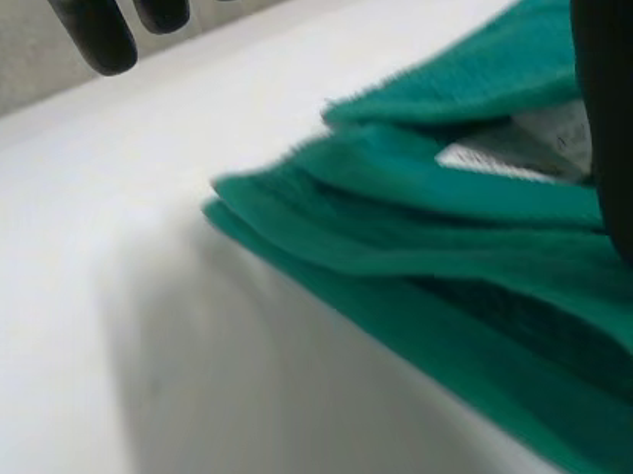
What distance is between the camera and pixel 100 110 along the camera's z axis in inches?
19.18

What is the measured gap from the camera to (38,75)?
0.589 m

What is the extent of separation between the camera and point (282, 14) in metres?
0.607

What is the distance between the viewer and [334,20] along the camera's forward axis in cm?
52.9

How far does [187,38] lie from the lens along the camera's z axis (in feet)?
2.064
